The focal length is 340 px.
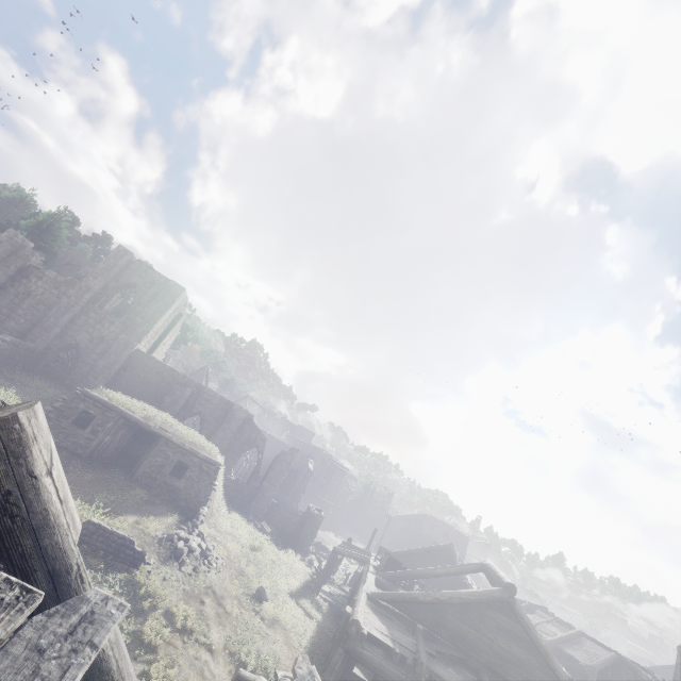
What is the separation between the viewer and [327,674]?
1019cm

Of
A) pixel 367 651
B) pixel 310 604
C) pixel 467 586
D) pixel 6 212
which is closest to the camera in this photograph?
pixel 367 651

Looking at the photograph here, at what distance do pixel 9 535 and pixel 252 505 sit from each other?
2748cm

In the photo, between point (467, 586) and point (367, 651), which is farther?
point (467, 586)

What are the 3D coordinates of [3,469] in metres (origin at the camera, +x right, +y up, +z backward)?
(-2.27, -0.87, -2.30)

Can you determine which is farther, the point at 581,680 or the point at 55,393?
the point at 581,680

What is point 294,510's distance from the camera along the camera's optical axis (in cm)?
3278

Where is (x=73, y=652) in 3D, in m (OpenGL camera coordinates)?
(-1.32, -1.55, -1.69)

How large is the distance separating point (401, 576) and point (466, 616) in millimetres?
4992

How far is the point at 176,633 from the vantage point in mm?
10953

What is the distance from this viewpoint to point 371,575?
16.3m

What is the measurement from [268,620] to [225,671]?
11.6 ft

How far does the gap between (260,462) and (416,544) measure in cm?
4209

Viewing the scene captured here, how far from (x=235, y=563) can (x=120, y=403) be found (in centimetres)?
1044

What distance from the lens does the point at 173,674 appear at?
9.63m

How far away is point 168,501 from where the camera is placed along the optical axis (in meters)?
17.8

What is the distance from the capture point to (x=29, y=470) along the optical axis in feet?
7.80

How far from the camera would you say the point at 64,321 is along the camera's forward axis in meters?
24.7

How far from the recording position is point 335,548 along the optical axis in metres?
21.5

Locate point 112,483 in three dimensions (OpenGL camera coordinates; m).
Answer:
(-11.08, -6.95, -16.53)

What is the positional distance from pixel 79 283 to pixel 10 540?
29.5 m

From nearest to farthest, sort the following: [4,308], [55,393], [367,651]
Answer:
[367,651] < [55,393] < [4,308]
